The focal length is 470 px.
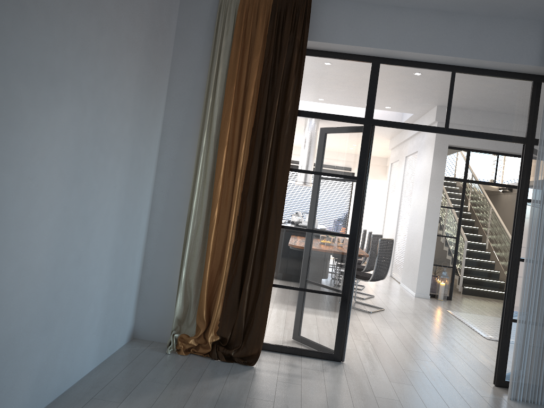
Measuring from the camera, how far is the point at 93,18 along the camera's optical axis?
2602 millimetres

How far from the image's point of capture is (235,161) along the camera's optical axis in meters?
3.92

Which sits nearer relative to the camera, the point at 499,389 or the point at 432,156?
the point at 499,389

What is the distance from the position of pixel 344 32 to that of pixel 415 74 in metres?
0.74

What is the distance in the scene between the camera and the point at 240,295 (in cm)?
389

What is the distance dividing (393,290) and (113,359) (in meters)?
6.15

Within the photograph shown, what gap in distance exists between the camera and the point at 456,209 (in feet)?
27.4

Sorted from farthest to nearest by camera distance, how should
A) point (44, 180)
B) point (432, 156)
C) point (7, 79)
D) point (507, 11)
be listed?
1. point (432, 156)
2. point (507, 11)
3. point (44, 180)
4. point (7, 79)

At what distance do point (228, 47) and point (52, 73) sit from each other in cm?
197

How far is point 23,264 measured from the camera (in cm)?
224

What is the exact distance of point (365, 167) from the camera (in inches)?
163

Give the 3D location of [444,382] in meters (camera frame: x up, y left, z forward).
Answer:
(-1.60, -1.44, 3.94)

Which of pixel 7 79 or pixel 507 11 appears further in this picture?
pixel 507 11

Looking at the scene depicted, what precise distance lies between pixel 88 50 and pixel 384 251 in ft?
16.2

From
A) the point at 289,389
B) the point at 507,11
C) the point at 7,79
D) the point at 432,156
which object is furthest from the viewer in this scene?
the point at 432,156

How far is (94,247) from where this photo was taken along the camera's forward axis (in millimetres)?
3018

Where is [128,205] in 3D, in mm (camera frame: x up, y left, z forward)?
(-106, 1069, 3505)

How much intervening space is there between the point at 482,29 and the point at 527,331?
2479 mm

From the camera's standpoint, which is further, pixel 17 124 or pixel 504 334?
pixel 504 334

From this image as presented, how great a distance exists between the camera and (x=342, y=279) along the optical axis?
4133 millimetres

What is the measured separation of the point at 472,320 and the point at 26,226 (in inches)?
243

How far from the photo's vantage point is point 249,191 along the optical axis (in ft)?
12.7

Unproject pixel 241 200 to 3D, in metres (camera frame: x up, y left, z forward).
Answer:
(-0.07, 0.25, 3.92)
